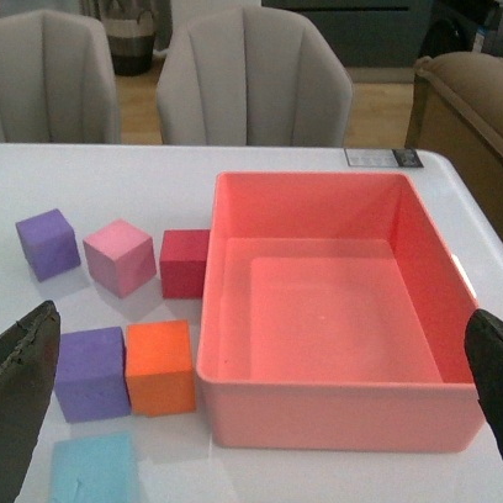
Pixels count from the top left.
To center the gripper on the blue block near (94, 469), go left or right?

Left.

Distance from the jaw tips to the blue block near (94, 469) along the approach axis? No need to be exact.

6 inches.

